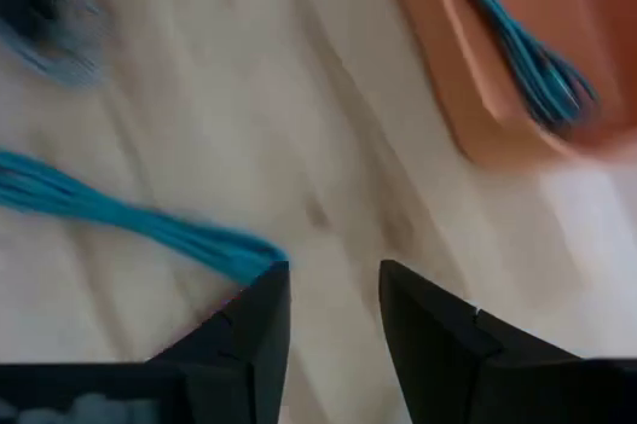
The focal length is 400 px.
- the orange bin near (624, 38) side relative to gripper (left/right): right
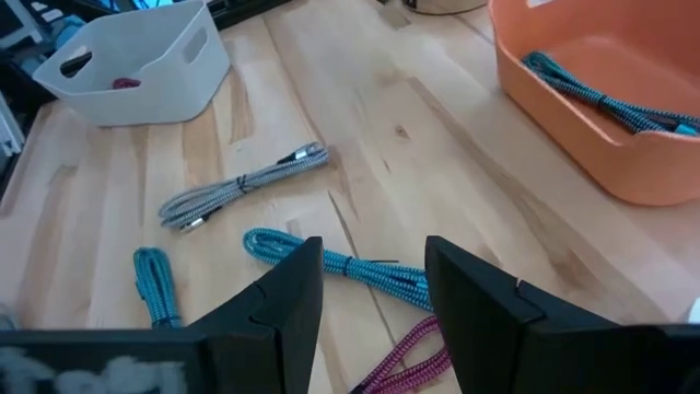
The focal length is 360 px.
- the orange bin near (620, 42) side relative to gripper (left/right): right
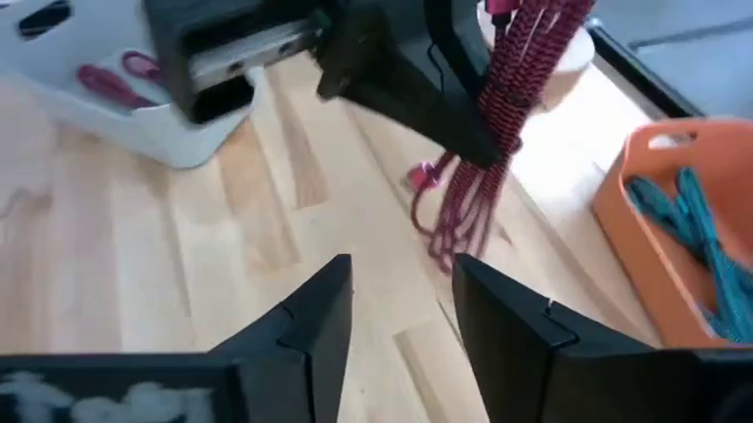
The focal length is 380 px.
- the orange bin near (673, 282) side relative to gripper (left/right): right
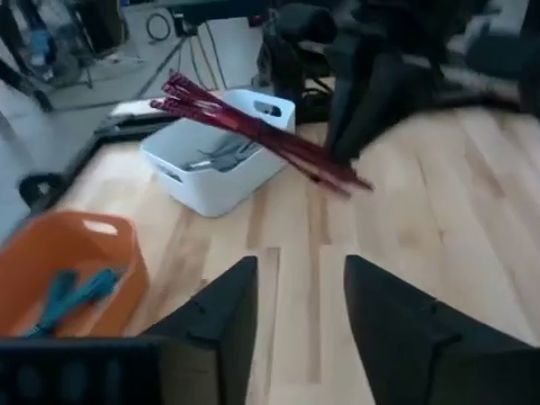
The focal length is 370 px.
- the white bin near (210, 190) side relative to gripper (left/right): left
